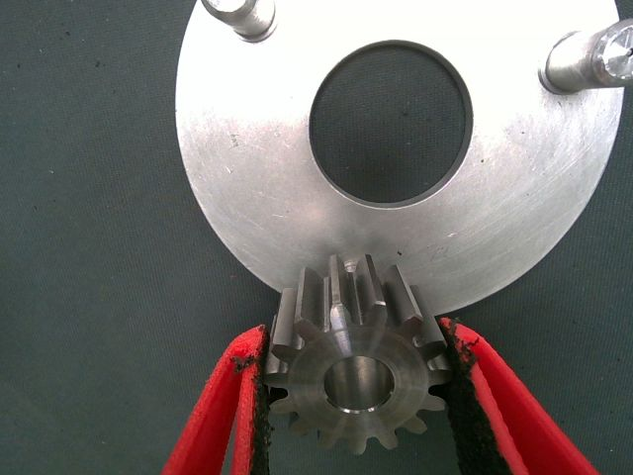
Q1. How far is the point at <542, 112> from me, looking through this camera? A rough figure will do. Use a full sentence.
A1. Measured from the camera, the point at <542, 112> is 4 inches away.

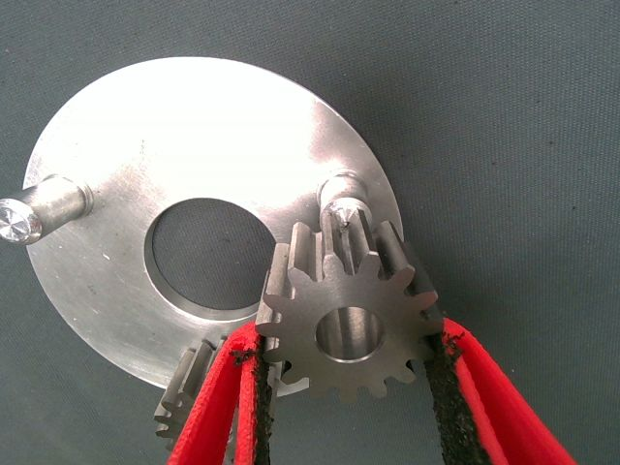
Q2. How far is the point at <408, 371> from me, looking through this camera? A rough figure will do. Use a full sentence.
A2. Measured from the camera, the point at <408, 371> is 3 inches away.

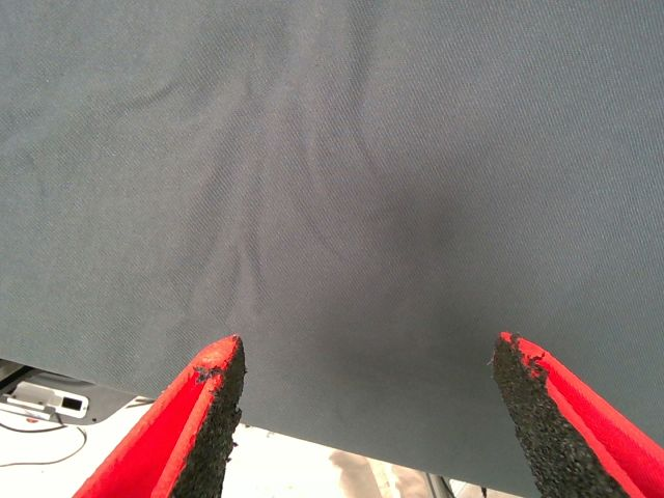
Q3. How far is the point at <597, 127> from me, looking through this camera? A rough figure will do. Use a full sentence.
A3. Measured from the camera, the point at <597, 127> is 6 inches away.

